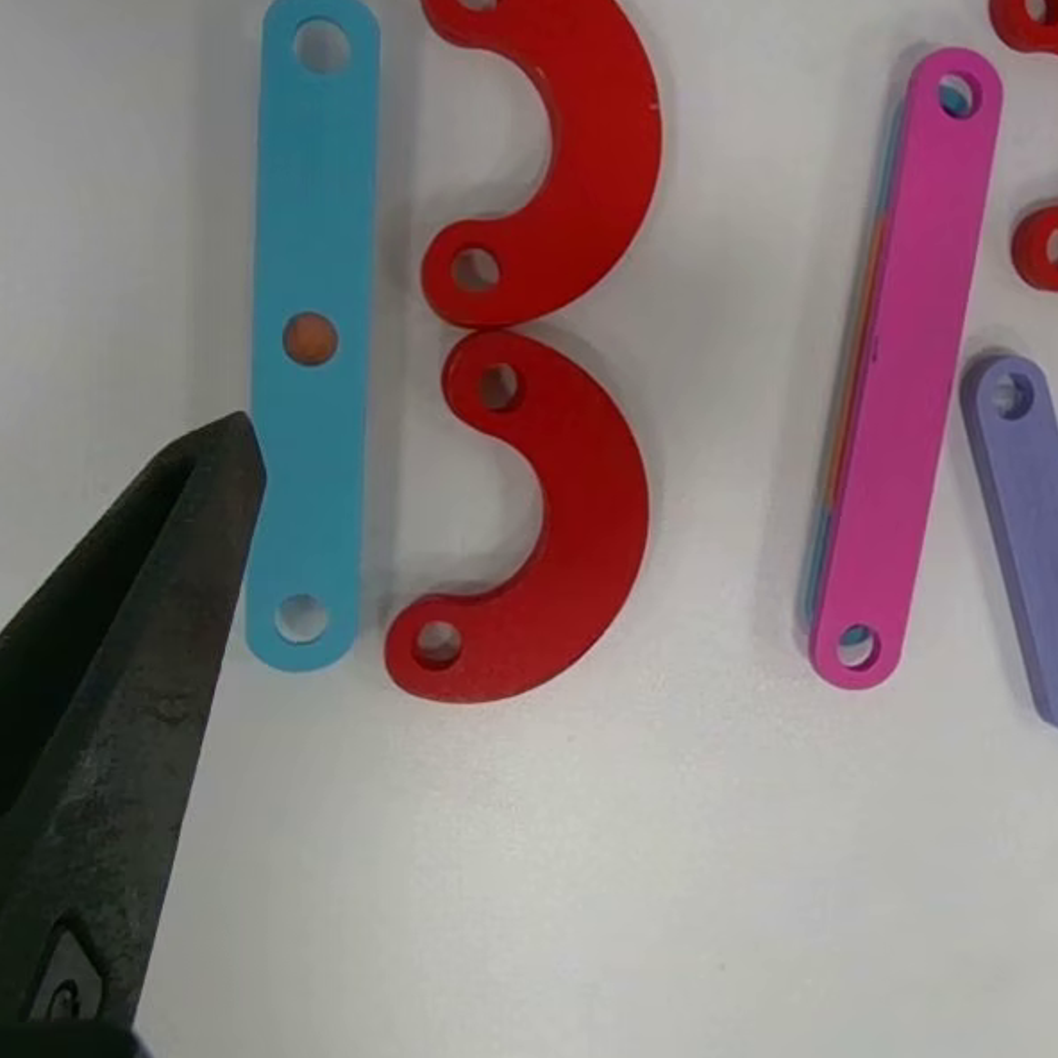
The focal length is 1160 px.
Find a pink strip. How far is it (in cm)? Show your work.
Position in the image: (937, 197)
Endpoints: (849, 686), (960, 49)
Apparent span = sqrt((960 - 849)^2 + (686 - 49)^2) = 647 px
Real span: about 13.1 cm
Distance from the camera = focal length * real span / apparent span = 1160 * 13.1 / 647 = 23.5 cm
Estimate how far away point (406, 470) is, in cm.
22.2
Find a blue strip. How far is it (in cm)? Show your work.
Position in the image: (319, 102)
Endpoints: (252, 326), (368, 329)
Apparent span = sqrt((368 - 252)^2 + (329 - 326)^2) = 116 px
Real span: about 2.0 cm
Distance from the camera = focal length * real span / apparent span = 1160 * 2.0 / 116 = 20.0 cm
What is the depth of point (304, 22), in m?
0.198
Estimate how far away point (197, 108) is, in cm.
20.6
